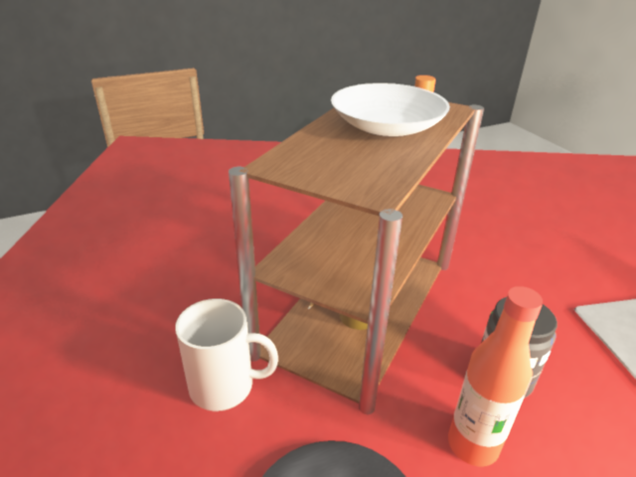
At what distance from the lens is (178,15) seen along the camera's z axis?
2.478 metres

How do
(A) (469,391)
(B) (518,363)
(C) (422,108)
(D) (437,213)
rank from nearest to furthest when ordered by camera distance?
1. (B) (518,363)
2. (A) (469,391)
3. (C) (422,108)
4. (D) (437,213)

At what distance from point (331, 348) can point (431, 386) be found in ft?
0.475

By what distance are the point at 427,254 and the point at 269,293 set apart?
0.985ft

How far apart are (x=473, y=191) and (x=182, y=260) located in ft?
2.117

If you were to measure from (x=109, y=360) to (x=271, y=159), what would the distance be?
0.371 meters

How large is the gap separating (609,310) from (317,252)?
47.8cm

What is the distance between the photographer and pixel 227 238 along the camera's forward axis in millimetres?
912

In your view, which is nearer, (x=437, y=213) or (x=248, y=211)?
(x=248, y=211)

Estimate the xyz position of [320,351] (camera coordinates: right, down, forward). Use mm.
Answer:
(4, 159, 681)

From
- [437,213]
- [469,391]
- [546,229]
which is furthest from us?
[546,229]

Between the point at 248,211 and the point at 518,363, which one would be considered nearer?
the point at 518,363

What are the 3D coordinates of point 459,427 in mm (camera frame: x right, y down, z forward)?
(158, 212, 541)

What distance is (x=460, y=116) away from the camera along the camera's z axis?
657 mm

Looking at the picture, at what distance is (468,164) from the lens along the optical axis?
728 mm

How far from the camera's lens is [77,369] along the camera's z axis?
0.653 m

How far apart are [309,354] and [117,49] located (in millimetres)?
2315

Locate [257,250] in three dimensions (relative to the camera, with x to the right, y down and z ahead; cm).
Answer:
(-11.0, 2.3, 88.1)

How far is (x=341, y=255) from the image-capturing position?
0.630 meters

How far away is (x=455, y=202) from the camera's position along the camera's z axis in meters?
0.766

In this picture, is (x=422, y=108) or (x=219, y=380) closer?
(x=219, y=380)

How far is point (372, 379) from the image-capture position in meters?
0.565

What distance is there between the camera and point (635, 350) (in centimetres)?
68.5
